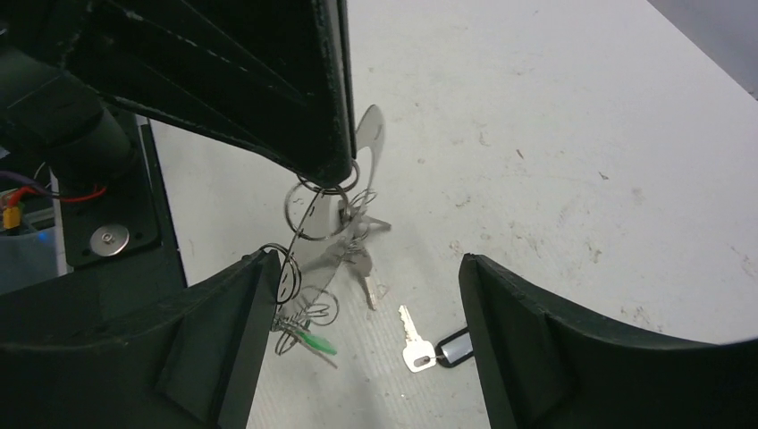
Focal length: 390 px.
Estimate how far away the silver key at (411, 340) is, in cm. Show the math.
Actual size ≈ 4.4 cm
Edge pixels: (400, 317), (426, 368)
Size in the image = √((426 - 400)² + (368 - 317)²) = 57 px
Depth = focal length · actual size / size in the image = 390 · 4.4 / 57 = 30.1 cm
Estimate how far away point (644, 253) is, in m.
0.372
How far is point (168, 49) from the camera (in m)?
0.089
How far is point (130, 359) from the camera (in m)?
0.062
